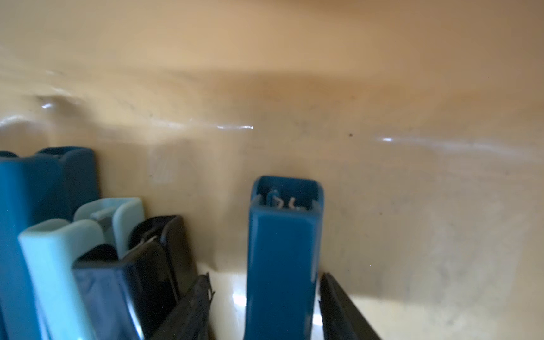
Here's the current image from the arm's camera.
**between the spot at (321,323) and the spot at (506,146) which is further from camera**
The spot at (321,323).

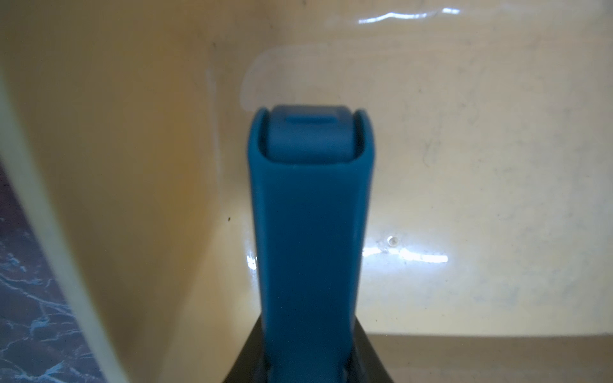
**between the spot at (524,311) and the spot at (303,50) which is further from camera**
The spot at (524,311).

